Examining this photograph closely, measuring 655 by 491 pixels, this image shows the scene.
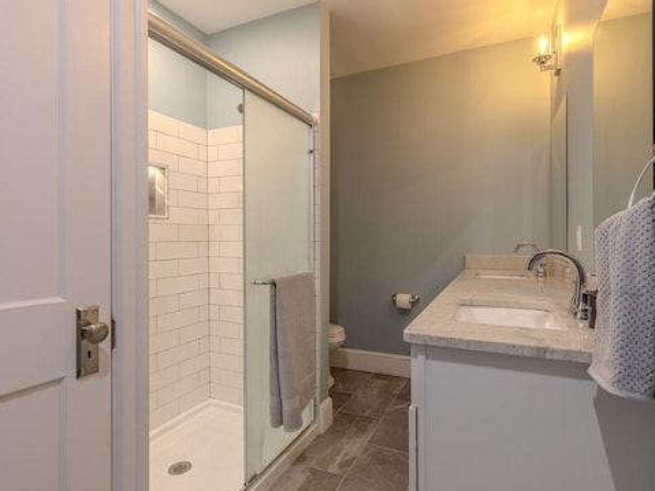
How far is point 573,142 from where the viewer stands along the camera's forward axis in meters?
1.64

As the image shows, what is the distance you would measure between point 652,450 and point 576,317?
440 millimetres

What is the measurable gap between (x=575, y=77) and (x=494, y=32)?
104cm

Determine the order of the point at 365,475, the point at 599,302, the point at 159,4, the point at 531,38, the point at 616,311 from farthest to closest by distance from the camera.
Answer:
the point at 531,38 → the point at 159,4 → the point at 365,475 → the point at 599,302 → the point at 616,311

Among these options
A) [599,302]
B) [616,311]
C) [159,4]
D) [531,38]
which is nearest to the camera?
[616,311]

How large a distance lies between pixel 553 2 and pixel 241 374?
301 cm

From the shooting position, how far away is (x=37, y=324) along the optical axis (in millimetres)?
697

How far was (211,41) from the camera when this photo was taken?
7.58ft

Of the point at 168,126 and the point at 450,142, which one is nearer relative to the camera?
the point at 168,126

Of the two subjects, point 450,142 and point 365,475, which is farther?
point 450,142

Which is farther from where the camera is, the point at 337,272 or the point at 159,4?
the point at 337,272

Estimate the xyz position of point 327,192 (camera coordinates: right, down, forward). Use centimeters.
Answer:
(0, -33, 210)

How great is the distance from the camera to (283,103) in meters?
1.75

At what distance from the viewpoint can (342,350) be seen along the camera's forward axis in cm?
298

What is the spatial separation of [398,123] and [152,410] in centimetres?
268

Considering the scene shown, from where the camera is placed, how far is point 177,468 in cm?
178

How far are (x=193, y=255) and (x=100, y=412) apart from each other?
156cm

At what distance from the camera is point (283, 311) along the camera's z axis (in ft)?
5.39

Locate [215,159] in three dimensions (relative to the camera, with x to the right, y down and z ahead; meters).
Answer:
(-0.77, -0.59, 2.36)

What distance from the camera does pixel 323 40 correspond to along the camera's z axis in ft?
6.57

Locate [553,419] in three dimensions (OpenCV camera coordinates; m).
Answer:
(0.59, 0.46, 0.88)

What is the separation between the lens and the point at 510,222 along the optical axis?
2.48 meters

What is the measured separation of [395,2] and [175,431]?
9.53ft
